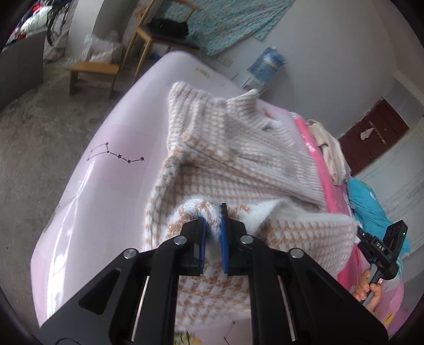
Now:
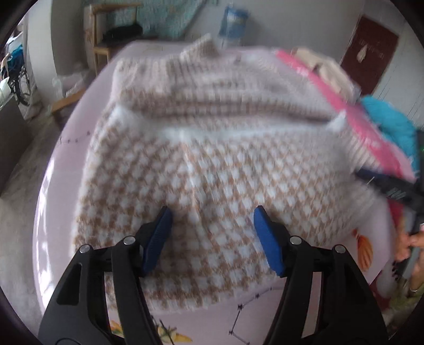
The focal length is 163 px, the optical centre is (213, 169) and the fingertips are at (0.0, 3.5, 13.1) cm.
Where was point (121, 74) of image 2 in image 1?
[179, 101]
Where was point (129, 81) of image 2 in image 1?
[190, 119]
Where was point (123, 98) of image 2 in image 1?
[189, 144]
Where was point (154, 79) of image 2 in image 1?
[214, 134]
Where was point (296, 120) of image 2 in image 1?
[295, 200]
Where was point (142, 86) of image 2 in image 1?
[205, 138]
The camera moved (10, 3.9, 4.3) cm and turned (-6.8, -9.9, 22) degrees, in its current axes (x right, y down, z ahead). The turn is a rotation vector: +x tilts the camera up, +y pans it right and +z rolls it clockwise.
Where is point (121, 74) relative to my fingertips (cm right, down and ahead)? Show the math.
Same point in image 1: (179, 101)
Lens distortion: too large to triangulate
Depth ≈ 21.5 cm
Right of the camera ≈ -15.9 cm
Down from the camera ≈ -16.4 cm
Offset = (right, down, depth) − fingertips = (-15.9, -16.4, 21.5) − (0.0, 3.5, 13.1) = (-15.9, -19.9, 8.4) cm
Between the fingers? no
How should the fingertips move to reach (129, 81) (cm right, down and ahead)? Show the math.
Same point in image 1: (190, 119)
Lens distortion: too large to triangulate
Depth ≈ 18.9 cm
Right of the camera ≈ -12.1 cm
Down from the camera ≈ -12.8 cm
Offset = (right, down, depth) − fingertips = (-12.1, -12.8, 18.9) − (0.0, 3.5, 13.1) = (-12.1, -16.3, 5.8) cm
Between the fingers? no
